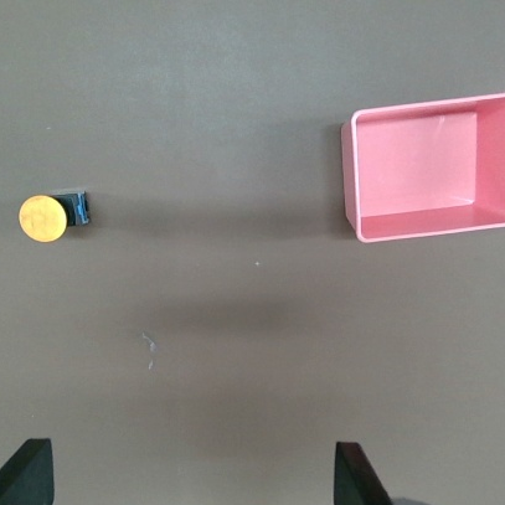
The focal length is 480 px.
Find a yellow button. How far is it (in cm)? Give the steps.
Location: (44, 218)
Endpoints: (20, 218), (66, 218)
Span in the image = 66 - 20 = 46 px
Actual span ~ 3.8 cm
Depth = focal length * actual span / span in the image = 480 * 3.8 / 46 = 39.7 cm
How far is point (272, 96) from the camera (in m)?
0.442
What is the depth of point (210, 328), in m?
0.505
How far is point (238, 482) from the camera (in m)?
0.558
